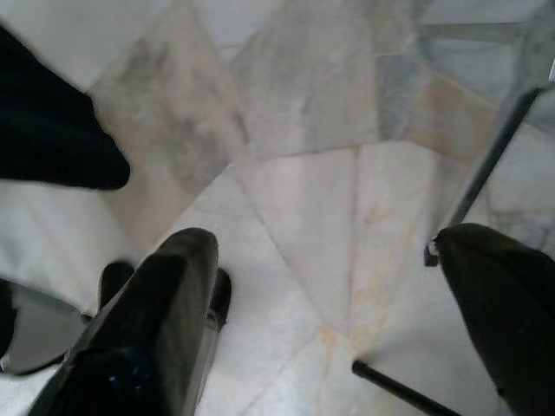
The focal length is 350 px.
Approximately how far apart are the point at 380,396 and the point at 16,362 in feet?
1.763

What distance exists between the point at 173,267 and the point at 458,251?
0.229 ft

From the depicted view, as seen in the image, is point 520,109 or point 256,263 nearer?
point 520,109

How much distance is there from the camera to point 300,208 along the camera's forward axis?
25.19 inches

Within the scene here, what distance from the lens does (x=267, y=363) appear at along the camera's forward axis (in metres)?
0.614

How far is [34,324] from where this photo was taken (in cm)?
33.5

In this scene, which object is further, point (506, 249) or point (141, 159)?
point (141, 159)

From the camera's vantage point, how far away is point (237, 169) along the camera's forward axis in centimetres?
64.9

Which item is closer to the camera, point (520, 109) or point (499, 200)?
point (520, 109)

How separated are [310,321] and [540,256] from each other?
58.1 cm

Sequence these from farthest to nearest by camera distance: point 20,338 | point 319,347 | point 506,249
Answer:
point 319,347
point 20,338
point 506,249

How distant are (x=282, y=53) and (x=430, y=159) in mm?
346

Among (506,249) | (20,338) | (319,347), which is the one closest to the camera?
(506,249)

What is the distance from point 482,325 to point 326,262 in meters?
0.555

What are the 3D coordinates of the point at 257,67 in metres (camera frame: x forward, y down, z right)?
(0.672, -0.261, -0.040)

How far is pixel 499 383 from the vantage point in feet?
0.251

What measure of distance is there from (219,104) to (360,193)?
0.313 m

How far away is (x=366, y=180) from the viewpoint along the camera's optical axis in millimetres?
644

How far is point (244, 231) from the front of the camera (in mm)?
637

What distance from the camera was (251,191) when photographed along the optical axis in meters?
0.644

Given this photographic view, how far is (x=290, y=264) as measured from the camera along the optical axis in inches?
24.78

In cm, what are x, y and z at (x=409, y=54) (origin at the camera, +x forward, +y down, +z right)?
(66.9, -28.5, 25.3)

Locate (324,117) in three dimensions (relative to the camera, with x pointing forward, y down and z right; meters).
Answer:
(0.658, -0.160, 0.088)
